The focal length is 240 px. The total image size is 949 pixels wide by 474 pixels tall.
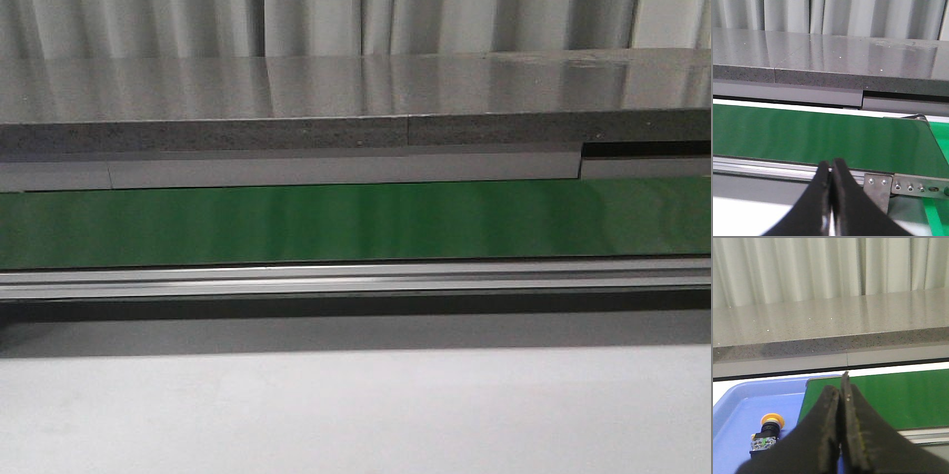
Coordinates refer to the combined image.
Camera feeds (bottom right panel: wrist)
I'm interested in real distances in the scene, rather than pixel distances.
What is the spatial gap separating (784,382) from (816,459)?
0.483 metres

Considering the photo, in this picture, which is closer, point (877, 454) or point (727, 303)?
point (877, 454)

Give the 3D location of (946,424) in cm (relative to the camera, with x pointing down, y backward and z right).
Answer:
(8.4, -29.6, 14.1)

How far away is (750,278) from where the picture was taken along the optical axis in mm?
1064

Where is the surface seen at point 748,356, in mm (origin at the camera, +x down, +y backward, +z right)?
(0, -622, -210)

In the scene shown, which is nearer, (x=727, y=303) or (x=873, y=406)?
(x=873, y=406)

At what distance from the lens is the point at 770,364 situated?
0.635 m

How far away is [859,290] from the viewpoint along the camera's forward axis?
1059 mm

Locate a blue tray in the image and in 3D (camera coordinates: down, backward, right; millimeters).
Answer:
[731, 405], at (99, -503, -202)

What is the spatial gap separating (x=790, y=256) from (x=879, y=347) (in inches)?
25.14

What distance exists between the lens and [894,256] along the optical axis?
1005 mm

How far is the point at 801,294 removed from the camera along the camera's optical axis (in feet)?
3.562

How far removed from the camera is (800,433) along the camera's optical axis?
0.077 m

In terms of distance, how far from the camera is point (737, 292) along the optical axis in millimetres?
1089

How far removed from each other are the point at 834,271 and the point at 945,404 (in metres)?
0.838

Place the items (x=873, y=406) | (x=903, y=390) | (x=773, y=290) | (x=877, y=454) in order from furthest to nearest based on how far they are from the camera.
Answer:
(x=773, y=290) > (x=903, y=390) > (x=873, y=406) > (x=877, y=454)

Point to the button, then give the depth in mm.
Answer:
(767,431), 388 mm

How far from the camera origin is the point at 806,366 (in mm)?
636

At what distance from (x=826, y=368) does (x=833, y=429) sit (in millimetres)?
547
